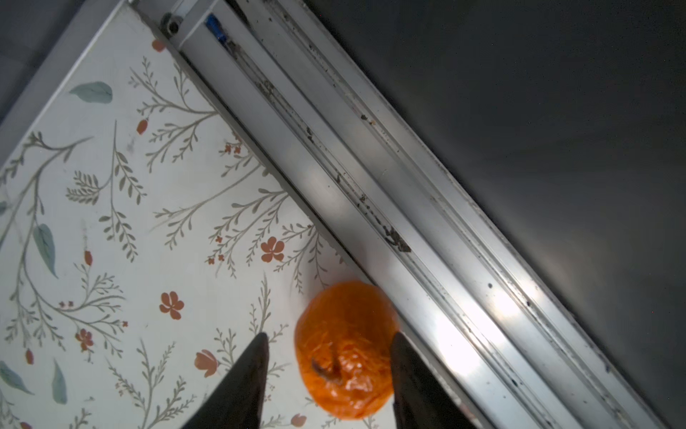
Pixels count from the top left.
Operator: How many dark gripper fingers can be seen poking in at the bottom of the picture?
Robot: Two
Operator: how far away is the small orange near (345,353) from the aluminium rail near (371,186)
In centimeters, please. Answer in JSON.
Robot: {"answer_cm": 8.9}
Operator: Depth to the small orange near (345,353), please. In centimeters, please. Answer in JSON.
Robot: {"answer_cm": 9.2}
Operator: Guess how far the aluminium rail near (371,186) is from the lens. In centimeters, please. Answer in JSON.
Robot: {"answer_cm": 15.0}
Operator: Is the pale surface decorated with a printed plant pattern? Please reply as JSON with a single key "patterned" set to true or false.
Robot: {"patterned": true}
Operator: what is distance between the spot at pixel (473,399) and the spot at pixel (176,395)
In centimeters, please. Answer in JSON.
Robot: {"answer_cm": 18.5}
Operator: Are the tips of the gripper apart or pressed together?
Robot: Apart
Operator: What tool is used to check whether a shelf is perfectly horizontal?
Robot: A spirit level
